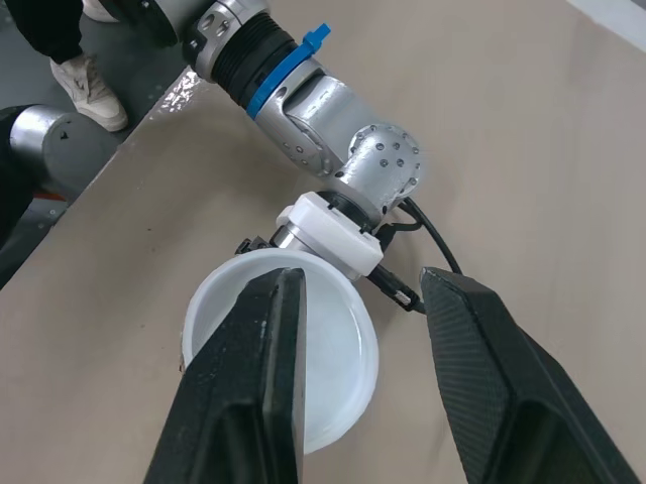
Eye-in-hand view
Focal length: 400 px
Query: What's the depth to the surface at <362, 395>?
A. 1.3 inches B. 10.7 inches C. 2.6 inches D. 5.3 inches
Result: D
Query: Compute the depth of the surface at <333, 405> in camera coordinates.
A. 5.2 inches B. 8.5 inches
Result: A
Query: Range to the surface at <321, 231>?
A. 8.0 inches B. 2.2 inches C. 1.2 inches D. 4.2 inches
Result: A
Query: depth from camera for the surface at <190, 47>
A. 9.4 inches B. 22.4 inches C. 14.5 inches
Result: A
